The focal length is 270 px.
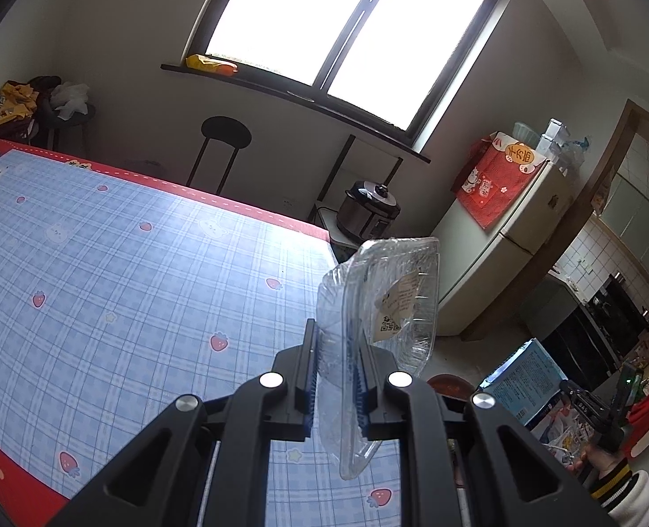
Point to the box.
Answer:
(522,387)

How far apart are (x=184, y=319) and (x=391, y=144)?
1436 mm

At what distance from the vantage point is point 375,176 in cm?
154.0

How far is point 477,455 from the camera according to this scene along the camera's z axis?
4.6 cm

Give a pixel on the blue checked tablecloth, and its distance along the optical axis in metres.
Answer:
[111,287], 0.310 metres

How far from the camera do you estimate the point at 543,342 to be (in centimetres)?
227.8

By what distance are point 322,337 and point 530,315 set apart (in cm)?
341.6

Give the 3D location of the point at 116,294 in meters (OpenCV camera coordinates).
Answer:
(-0.300, 0.045, 0.308)

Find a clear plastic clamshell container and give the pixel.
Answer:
(384, 318)

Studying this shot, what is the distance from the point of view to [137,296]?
32.6cm

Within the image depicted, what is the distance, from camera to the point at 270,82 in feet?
3.76

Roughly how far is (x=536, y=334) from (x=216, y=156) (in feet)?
11.44

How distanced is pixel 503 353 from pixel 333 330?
2624 millimetres

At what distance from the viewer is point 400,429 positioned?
0.205ft

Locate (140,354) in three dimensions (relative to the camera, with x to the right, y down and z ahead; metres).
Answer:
(-0.230, 0.113, 0.271)

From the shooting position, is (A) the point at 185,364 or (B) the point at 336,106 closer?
(A) the point at 185,364

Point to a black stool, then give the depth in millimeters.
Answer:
(227, 129), 1016 millimeters

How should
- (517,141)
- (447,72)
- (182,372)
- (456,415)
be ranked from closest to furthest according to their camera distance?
(456,415) < (182,372) < (517,141) < (447,72)

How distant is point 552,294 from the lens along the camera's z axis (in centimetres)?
224.6

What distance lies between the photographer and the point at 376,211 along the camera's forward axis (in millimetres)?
1238

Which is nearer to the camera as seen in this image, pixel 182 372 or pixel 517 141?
pixel 182 372
